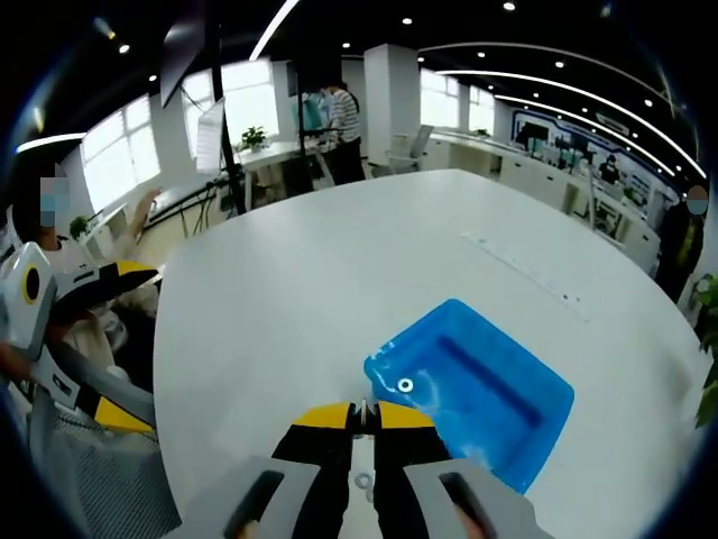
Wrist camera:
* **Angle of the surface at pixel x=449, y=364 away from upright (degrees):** 88 degrees
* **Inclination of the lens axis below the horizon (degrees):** 36 degrees
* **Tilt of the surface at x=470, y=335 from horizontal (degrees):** 82 degrees
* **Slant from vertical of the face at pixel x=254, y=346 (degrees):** 90 degrees
